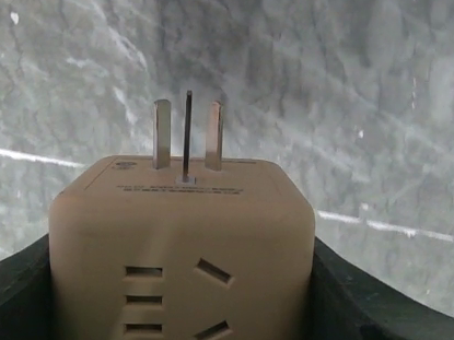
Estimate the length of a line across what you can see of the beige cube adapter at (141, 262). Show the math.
Physical size ≈ 5.3 cm
Edges: (50, 262), (311, 262)
Size in pixels = 311 − 50 = 261 px
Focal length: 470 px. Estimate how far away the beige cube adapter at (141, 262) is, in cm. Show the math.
Depth = focal length × physical size / size in pixels = 470 × 5.3 / 261 = 9.5 cm
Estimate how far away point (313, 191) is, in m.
0.218
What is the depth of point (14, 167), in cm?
24.5
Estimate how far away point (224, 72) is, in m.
0.199
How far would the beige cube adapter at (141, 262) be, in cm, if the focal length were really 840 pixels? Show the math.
Depth = focal length × physical size / size in pixels = 840 × 5.3 / 261 = 17.1 cm
